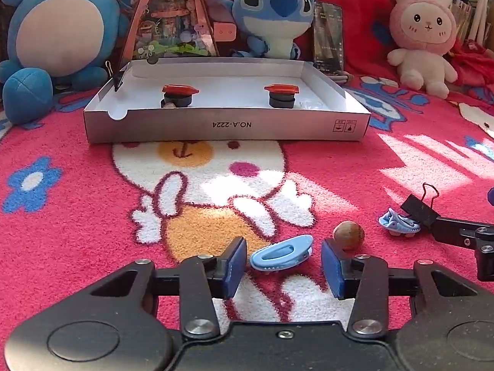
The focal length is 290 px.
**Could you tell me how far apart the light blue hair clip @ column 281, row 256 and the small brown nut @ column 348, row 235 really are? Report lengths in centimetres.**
4.9 cm

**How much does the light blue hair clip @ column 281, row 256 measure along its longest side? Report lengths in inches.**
1.5 in

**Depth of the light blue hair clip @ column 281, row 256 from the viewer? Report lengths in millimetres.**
161 mm

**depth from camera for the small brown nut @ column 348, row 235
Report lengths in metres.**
0.183 m

